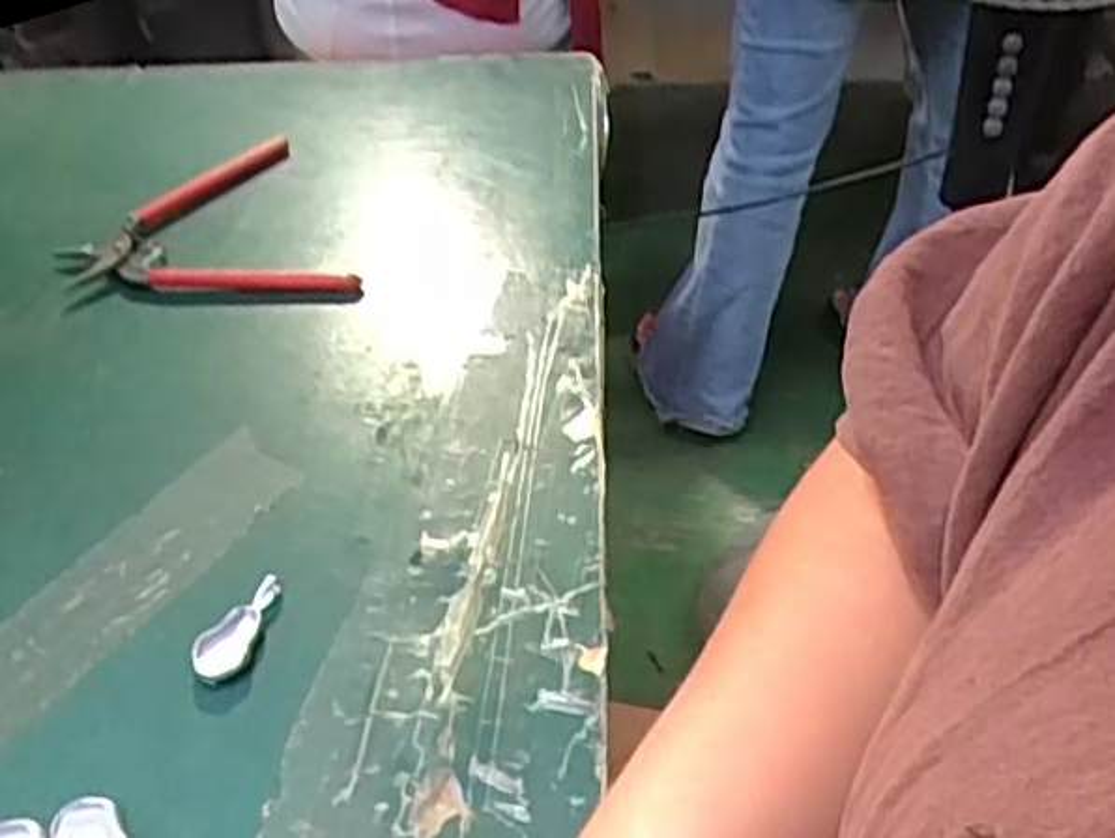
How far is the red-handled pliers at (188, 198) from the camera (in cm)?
54.4
